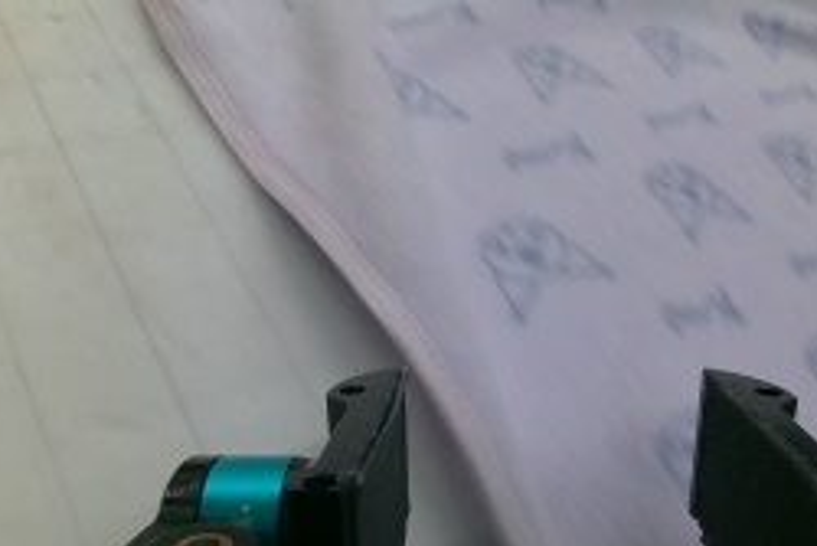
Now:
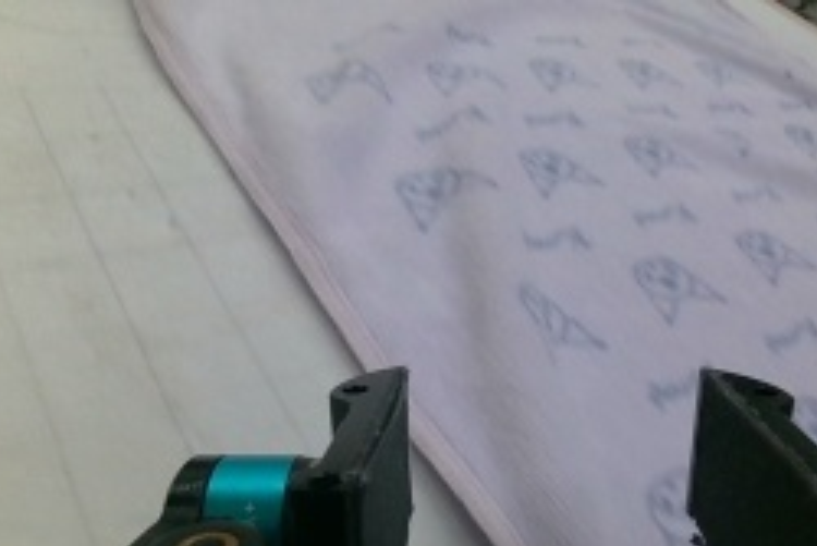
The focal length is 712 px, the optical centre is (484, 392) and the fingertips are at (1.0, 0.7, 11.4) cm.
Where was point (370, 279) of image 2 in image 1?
[346, 182]
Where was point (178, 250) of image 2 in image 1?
[146, 137]
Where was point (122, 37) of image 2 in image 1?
out of view
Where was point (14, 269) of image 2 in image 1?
out of view
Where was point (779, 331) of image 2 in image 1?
[809, 251]
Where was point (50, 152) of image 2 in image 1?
[7, 33]
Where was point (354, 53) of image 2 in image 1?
out of view
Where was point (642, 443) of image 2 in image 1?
[656, 375]
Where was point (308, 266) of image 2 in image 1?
[262, 168]
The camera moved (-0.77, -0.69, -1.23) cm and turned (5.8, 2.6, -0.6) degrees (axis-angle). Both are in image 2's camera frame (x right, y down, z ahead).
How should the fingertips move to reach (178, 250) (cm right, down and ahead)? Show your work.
Match in image 1: (146, 137)
Lens distortion: small
Without the rotation = (146, 137) rotated by (-5.8, -2.6, 0.6) degrees = (119, 207)
Disparity in x = 119 - 178 = -59 px
Pixels from centre = 119 - 484 = -365 px
Depth = (focal length * move right - pixels from centre * move ahead) / disparity = (712 * (-0.77) - (-365) * (-1.23)) / (-59) = (-548.24 - 448.95) / (-59) = -997.19 / (-59) = 16.9 cm
Right of the camera = (x - centre x) * depth / focal length = (178 - 484) * 16.9 / 712 = -7.3 cm
Down from the camera = (y - centre y) * depth / focal length = (250 - 392) * 16.9 / 712 = -3.4 cm
Offset = (right, down, depth) - fingertips = (-7.3, -3.4, 16.9) - (1.0, 0.7, 11.4) = (-8.3, -4.1, 5.5) cm
Is that point where the fingertips would close? no
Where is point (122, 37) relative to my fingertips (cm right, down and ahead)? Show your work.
Match in image 1: out of view, so can't triangulate
Estimated depth ~ 22.3 cm
Right of the camera ~ -11.5 cm
Down from the camera ~ -11.2 cm
Offset = (right, down, depth) - fingertips = (-11.5, -11.2, 22.3) - (1.0, 0.7, 11.4) = (-12.5, -11.9, 10.9) cm
Is that point where the fingertips would close? no
